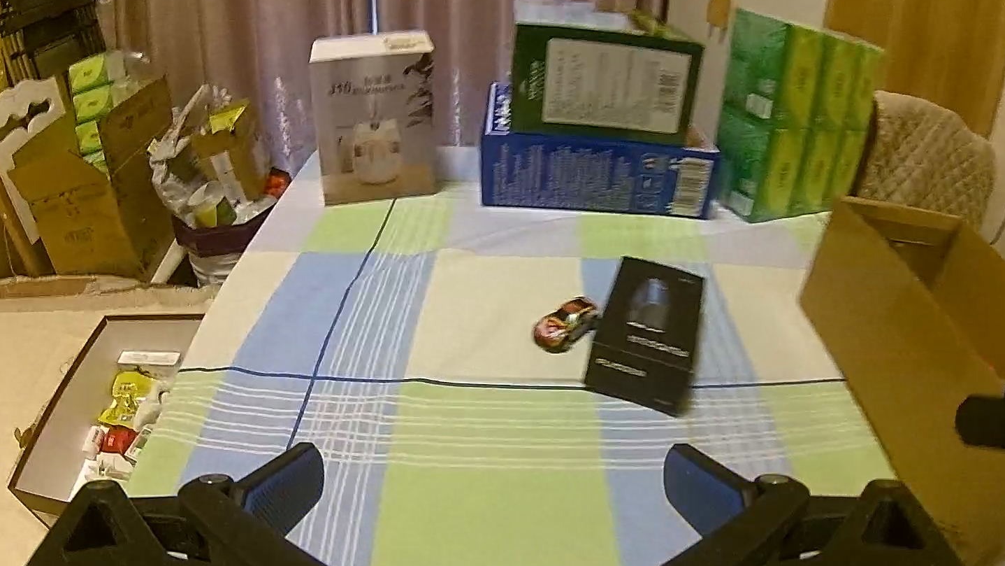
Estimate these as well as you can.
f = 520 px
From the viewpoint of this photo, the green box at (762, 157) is 55.4 centimeters away.
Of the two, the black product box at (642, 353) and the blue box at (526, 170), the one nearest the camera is the black product box.
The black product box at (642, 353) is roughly 7.5 centimeters across.
